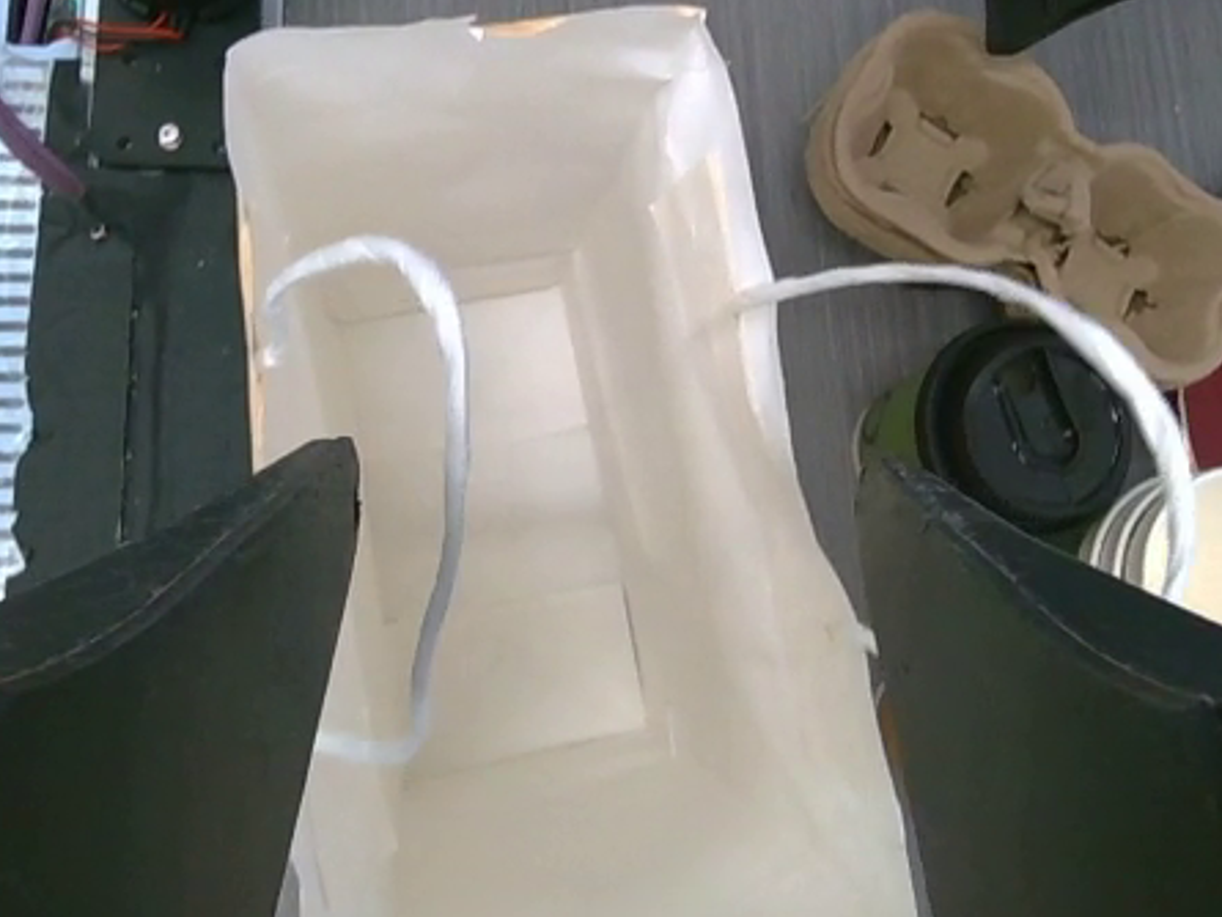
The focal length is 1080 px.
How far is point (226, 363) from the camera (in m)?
0.474
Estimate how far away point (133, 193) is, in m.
0.477
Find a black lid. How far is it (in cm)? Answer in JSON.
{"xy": [1022, 426], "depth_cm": 41.2}
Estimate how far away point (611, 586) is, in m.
0.489
